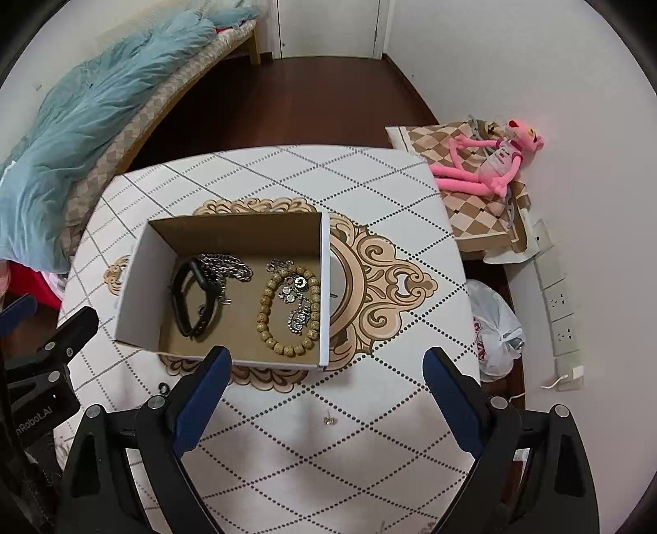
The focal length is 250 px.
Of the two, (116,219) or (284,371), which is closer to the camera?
(284,371)

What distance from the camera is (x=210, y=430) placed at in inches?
7.48

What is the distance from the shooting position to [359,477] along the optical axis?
6.97 inches

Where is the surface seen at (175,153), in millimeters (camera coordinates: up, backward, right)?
(628, -979, -751)

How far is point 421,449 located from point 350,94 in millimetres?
1613

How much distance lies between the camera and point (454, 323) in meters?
0.236

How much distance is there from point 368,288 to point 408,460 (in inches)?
6.96

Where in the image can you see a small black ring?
(162, 387)

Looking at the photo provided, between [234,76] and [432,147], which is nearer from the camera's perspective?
[432,147]

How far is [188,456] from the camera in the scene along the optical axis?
17.6 centimetres

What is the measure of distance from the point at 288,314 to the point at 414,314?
4.84 inches

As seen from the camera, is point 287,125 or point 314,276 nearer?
point 314,276

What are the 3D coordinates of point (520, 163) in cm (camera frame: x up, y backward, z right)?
(30.3, -46.5, 50.8)

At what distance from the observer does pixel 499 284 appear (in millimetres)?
665

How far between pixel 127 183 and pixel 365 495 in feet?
1.804

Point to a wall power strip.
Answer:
[563,313]

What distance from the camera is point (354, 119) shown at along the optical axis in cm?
108.2

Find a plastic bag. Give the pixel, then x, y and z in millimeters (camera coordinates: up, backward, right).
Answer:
(494, 324), at (-110, -519, 413)

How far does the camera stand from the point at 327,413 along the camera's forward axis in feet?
0.664

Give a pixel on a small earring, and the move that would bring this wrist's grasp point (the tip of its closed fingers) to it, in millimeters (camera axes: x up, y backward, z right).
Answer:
[328, 421], offset (-88, -70, 1)

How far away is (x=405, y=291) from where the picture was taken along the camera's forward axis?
24.9 centimetres

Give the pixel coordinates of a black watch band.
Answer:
[187, 293]

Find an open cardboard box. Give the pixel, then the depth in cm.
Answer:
(141, 272), 19.2 cm
